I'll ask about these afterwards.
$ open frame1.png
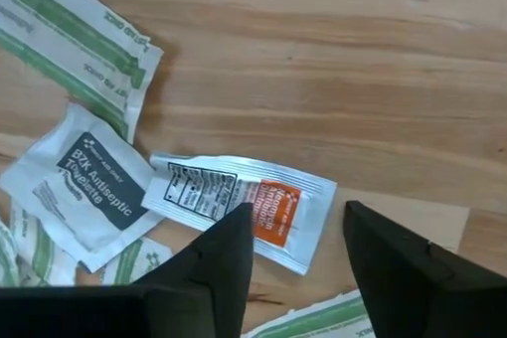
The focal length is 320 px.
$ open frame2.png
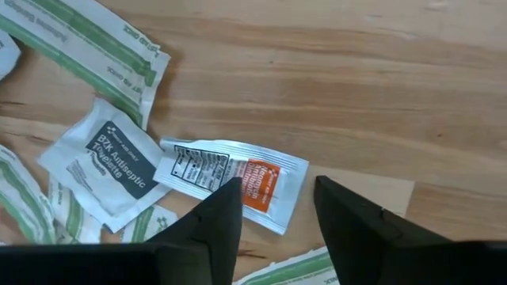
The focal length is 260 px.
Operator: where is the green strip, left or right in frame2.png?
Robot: left
